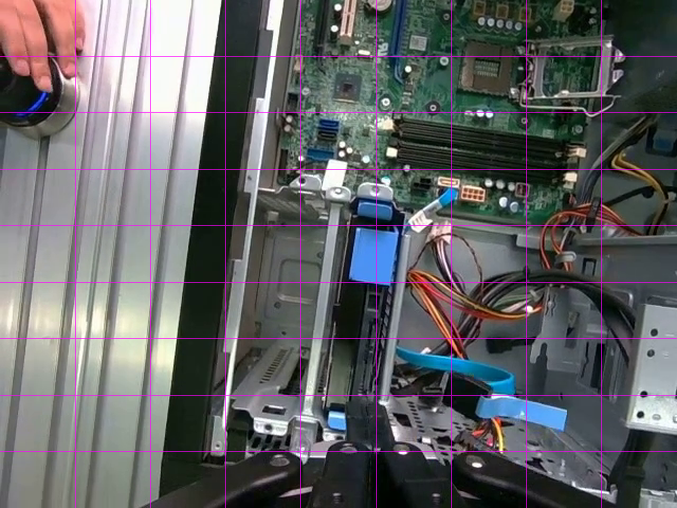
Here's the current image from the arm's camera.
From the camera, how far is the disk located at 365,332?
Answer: 8.4 in.
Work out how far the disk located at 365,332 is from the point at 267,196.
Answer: 3.7 in.
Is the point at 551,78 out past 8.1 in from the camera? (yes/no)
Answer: Yes.
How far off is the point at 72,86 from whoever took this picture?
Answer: 14.2 in.
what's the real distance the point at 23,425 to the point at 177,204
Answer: 9.6 in.
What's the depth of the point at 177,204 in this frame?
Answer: 14.5 in.
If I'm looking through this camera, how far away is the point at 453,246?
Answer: 14.0 in.
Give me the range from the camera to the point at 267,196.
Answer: 9.3 in.
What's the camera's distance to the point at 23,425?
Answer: 14.7 in.
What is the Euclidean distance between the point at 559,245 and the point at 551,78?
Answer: 5.4 in.
